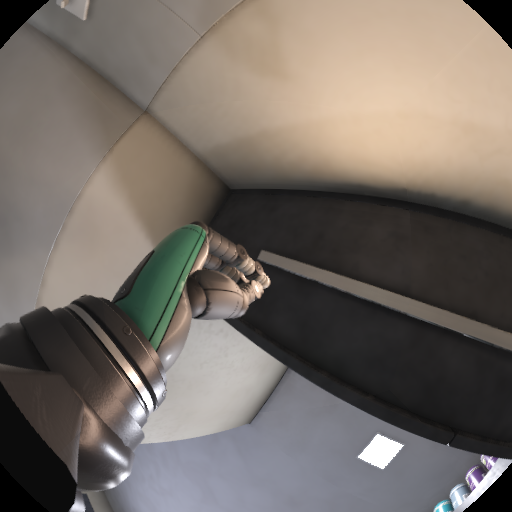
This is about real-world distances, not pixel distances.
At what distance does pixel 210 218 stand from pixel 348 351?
48.8 centimetres

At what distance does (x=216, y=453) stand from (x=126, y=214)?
6.356 ft

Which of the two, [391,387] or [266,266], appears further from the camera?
[266,266]

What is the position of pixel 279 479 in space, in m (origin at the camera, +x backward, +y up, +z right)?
(-0.749, -1.594, 0.168)

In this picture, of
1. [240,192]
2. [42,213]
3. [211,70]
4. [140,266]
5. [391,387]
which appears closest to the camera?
[140,266]

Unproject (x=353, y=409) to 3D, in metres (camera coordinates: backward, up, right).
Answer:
(-0.837, -0.922, 0.586)

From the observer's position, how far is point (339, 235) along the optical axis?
30.5 centimetres

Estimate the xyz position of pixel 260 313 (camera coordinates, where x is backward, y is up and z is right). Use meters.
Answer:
(-0.326, -0.097, 0.008)

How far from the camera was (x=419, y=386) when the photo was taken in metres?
0.14

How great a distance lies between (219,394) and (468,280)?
3.341ft

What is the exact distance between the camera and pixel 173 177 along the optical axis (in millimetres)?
454

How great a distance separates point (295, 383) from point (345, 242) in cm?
122.2

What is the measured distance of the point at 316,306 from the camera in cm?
27.6

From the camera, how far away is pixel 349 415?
0.83 metres

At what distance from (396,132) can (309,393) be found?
4.517 feet

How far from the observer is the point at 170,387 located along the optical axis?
0.59m

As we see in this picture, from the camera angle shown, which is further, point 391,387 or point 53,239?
point 53,239

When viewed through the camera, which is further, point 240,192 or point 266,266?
point 240,192

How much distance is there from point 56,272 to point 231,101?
0.51m

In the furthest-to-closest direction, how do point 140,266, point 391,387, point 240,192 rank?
point 240,192 > point 391,387 > point 140,266

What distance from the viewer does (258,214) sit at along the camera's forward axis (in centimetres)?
44.8

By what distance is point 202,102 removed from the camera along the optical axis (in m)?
0.27

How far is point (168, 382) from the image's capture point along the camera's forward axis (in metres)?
0.58
